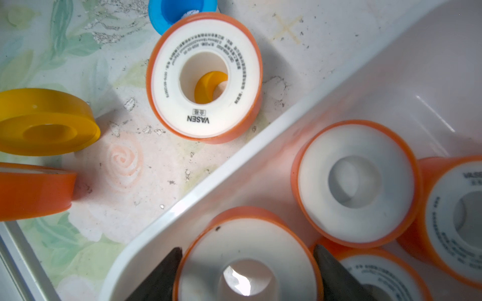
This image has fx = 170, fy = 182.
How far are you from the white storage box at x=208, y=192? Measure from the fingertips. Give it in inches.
1.6 in
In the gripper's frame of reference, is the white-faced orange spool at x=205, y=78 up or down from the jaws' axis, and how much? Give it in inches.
3.1 in up
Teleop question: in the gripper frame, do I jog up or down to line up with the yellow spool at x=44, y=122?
up
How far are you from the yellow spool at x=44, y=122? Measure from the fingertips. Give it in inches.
6.1 in
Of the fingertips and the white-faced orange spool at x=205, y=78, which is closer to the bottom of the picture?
the fingertips
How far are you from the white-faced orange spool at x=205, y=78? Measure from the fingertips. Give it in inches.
4.5 in
